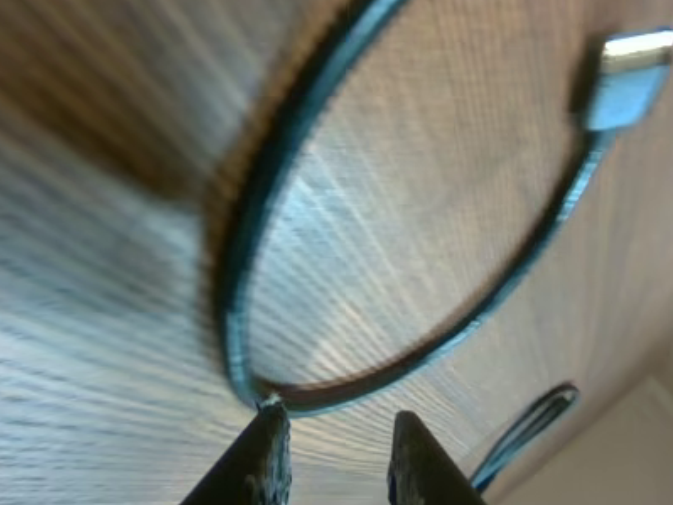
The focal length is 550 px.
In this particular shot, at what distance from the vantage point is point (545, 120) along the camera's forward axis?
0.402 ft

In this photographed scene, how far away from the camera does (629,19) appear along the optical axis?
0.114 meters

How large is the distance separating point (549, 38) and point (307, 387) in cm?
10.2

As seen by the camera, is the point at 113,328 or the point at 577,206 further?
the point at 577,206

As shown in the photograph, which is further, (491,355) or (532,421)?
(532,421)

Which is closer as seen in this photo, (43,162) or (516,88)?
(43,162)

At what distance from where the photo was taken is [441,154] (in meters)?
0.109

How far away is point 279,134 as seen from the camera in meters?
0.079

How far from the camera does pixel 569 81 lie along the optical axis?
4.59 inches

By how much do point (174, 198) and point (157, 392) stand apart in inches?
1.95

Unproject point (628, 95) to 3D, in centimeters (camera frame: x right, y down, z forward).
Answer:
(6.2, -3.3, 11.4)

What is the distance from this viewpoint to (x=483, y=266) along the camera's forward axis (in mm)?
161

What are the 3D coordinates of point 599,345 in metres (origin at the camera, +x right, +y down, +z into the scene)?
(0.191, 0.067, 0.394)

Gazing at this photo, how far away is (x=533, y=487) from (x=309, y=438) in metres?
0.945

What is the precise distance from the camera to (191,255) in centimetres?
8.8

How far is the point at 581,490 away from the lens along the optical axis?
97.7cm

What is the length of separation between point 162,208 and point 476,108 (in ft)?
0.204

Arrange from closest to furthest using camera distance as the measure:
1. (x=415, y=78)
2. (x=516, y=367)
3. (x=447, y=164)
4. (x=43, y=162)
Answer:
(x=43, y=162) → (x=415, y=78) → (x=447, y=164) → (x=516, y=367)

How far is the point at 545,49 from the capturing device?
10.4 centimetres

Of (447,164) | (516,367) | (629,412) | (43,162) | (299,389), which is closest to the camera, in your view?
(43,162)

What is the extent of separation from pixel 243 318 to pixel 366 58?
5.3 centimetres

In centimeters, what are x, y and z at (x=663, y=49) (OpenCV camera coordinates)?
(6.5, -4.0, 10.5)

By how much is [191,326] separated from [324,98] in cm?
4.9
